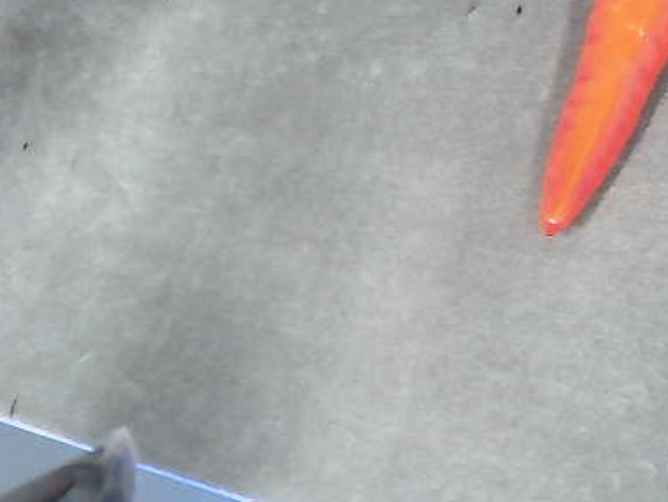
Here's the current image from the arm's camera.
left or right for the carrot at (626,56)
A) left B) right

B) right

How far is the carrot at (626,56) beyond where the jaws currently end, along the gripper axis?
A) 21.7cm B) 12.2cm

A) 21.7cm

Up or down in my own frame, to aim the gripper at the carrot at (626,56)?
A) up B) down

A) up

